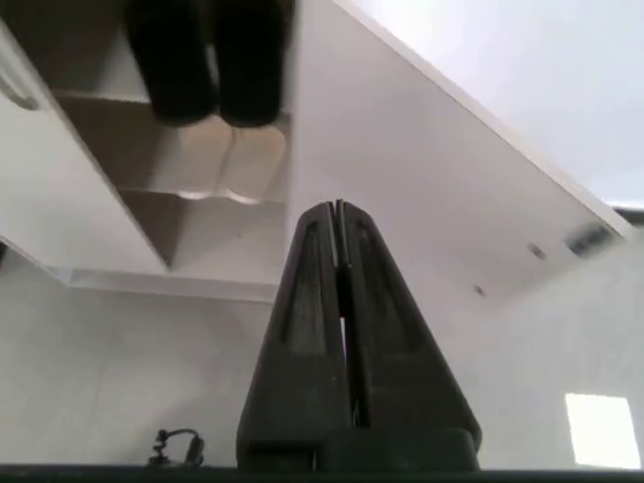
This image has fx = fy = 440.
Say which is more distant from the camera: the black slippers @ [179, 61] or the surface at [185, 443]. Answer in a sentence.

Of the two, the black slippers @ [179, 61] and the surface at [185, 443], the farther is the surface at [185, 443].

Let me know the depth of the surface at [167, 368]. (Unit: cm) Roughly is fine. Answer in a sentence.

The camera sees the surface at [167, 368] at a depth of 96 cm.

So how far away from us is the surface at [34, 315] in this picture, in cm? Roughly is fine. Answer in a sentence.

The surface at [34, 315] is at a depth of 99 cm.

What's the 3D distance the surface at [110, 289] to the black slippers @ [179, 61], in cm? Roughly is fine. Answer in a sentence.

Measured in 3D, the distance from the surface at [110, 289] to the black slippers @ [179, 61] is 67 cm.

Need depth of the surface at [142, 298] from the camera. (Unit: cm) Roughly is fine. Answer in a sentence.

From where the picture was taken, the surface at [142, 298] is about 100 cm away.

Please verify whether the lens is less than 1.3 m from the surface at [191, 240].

yes

